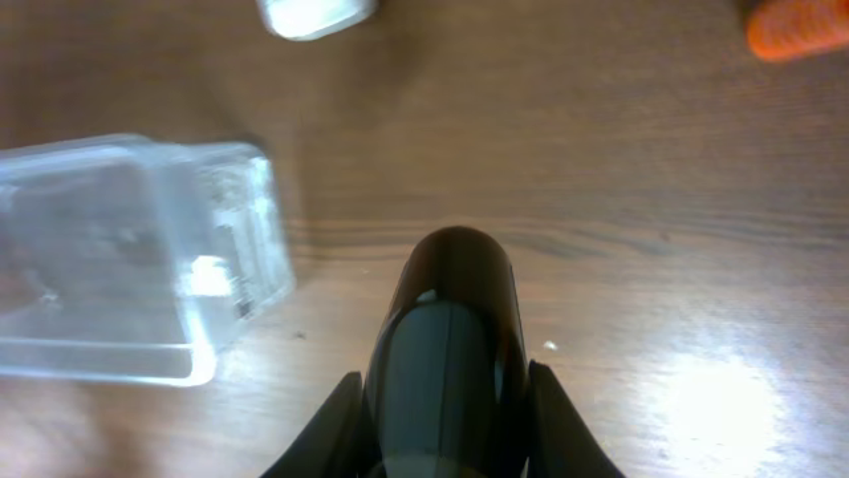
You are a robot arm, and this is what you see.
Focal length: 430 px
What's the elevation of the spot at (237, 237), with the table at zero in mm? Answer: 55 mm
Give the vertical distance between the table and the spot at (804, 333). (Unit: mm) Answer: 0 mm
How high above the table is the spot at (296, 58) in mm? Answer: 0 mm
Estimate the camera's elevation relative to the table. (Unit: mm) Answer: 252 mm
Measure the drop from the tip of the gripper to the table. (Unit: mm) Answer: 175 mm
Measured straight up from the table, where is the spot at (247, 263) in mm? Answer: 52 mm
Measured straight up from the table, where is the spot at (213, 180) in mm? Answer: 61 mm
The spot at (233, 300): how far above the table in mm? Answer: 72 mm
